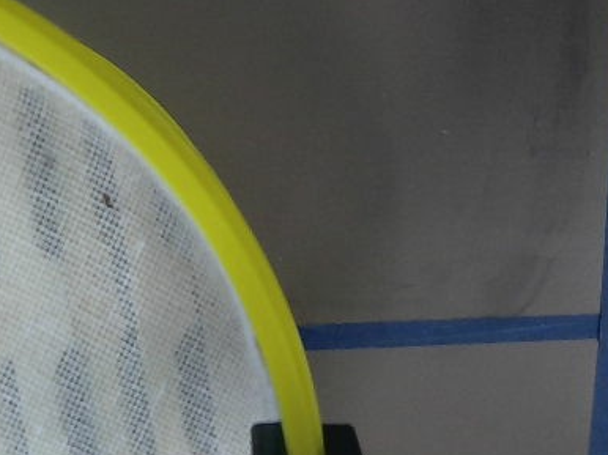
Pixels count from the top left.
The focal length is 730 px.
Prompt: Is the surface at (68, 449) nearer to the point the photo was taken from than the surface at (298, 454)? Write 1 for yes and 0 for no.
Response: 0

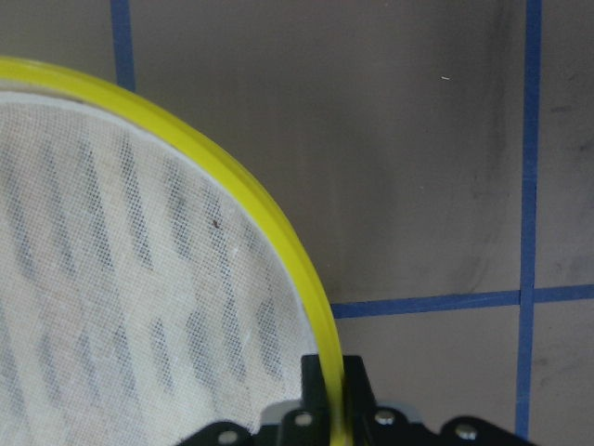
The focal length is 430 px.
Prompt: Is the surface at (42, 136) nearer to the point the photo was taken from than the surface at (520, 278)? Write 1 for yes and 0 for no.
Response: 1

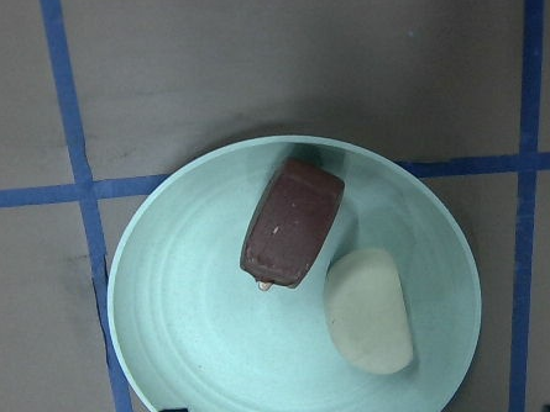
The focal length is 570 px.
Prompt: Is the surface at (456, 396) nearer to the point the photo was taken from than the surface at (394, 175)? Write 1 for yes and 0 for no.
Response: 0

